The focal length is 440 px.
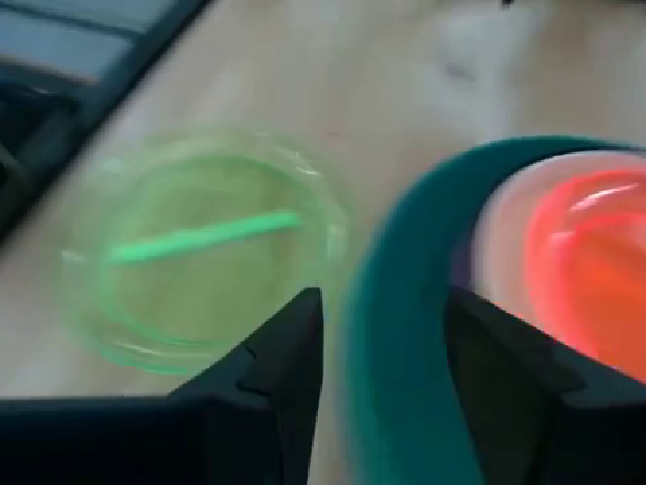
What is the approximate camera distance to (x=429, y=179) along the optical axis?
0.203 metres

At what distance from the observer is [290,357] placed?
2.78 inches

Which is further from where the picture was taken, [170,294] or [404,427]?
[170,294]

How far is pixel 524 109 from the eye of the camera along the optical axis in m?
0.318

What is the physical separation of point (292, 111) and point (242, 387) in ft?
0.868

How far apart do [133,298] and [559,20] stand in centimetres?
43.2

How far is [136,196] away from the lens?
252 mm

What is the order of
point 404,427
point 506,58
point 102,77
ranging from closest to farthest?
point 404,427, point 102,77, point 506,58

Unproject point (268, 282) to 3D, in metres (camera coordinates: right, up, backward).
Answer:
(-0.027, -0.020, -0.223)

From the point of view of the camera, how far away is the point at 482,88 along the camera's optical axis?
1.082ft

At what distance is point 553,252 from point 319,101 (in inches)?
7.60

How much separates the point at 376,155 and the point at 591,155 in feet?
0.402

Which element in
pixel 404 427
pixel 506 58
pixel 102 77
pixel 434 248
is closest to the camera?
pixel 404 427

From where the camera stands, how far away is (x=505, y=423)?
72 mm

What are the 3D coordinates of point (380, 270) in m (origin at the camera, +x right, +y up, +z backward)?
(0.023, -0.011, -0.178)

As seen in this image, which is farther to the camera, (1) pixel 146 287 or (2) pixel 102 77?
(2) pixel 102 77

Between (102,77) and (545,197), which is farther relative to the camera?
(102,77)

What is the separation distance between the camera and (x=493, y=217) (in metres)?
0.185

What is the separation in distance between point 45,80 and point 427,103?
26.8 cm

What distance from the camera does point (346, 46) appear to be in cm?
35.3

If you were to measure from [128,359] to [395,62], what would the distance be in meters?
0.283

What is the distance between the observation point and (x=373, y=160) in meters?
0.278

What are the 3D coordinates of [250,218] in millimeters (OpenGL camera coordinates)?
(-40, 13, -245)
